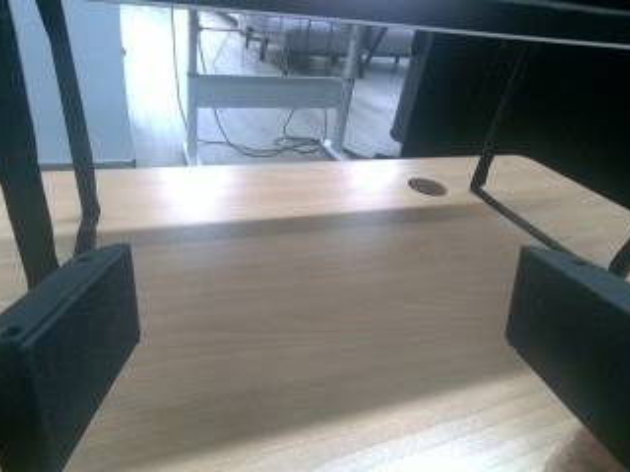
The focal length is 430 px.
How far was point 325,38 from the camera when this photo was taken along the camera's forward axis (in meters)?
2.910

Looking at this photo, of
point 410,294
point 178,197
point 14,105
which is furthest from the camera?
point 178,197

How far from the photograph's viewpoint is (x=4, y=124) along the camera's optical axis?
0.130 meters

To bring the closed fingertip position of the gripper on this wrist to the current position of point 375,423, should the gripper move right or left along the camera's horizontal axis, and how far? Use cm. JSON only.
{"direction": "right", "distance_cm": 2.8}

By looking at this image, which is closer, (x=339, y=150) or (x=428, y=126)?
(x=428, y=126)

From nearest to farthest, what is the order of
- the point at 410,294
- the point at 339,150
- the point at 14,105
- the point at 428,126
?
the point at 14,105 < the point at 410,294 < the point at 428,126 < the point at 339,150

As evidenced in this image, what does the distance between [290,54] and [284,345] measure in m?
3.159

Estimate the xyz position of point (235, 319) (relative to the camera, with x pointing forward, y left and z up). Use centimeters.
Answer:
(26.4, 5.0, -5.2)

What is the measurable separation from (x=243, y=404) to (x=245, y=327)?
54 mm

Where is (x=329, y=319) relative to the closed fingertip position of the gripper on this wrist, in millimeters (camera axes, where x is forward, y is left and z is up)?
(162, -8, -46)

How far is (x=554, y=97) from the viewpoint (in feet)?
3.173

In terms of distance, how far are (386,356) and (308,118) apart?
236.5 cm

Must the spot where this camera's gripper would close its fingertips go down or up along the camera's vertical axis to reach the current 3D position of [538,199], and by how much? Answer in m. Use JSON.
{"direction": "up", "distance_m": 0.047}

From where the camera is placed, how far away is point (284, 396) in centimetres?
22.1

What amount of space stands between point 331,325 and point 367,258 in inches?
3.33

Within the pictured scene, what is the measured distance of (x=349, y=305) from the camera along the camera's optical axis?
0.290m

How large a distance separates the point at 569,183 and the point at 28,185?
57.4 cm

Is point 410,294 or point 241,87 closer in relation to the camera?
point 410,294

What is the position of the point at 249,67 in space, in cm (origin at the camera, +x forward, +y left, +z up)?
(283.4, 44.5, 112.7)

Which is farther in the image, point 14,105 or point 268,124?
point 268,124

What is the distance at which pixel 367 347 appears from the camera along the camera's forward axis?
26.0cm

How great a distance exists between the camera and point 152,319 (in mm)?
253

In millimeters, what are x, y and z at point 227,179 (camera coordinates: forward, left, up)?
(426, 89, 56)

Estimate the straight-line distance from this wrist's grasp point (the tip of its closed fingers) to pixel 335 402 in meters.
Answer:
0.135

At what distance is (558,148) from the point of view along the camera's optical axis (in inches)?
37.71

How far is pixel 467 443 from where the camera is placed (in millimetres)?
215

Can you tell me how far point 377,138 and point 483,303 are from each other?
209.3 cm
